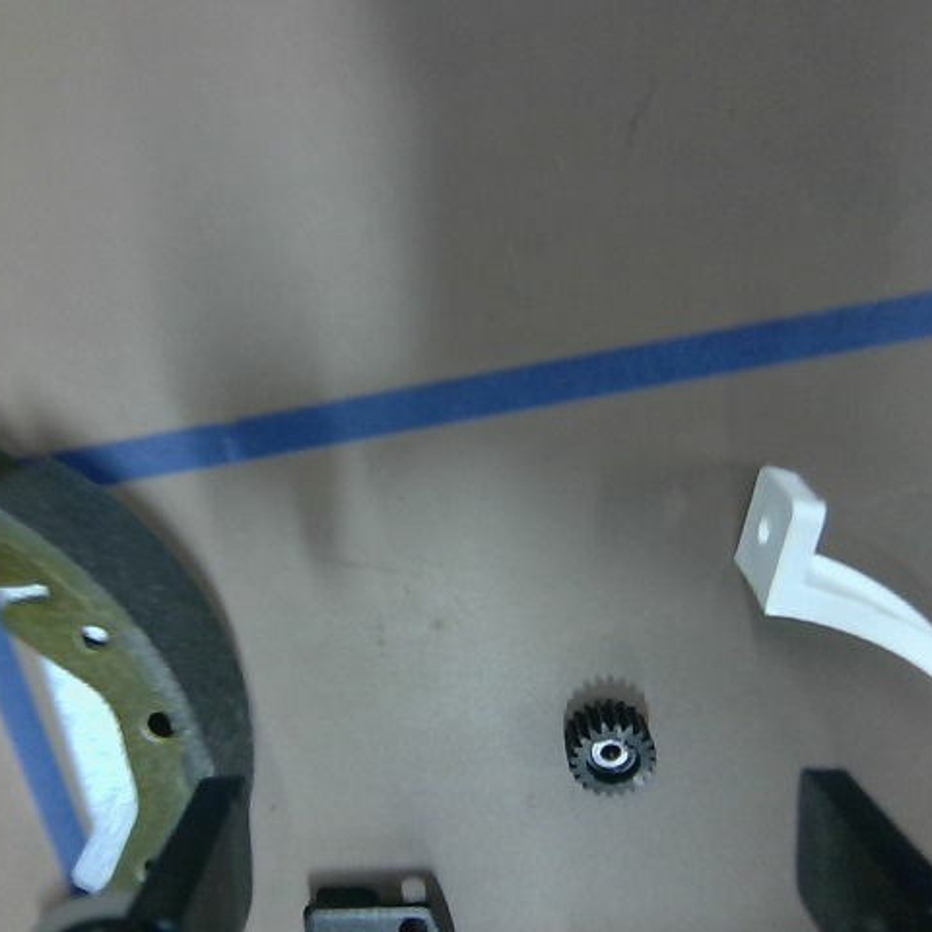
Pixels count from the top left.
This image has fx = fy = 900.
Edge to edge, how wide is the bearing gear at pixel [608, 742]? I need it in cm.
The bearing gear at pixel [608, 742]: about 2.2 cm.

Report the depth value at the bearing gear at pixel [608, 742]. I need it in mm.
Maybe 222 mm.

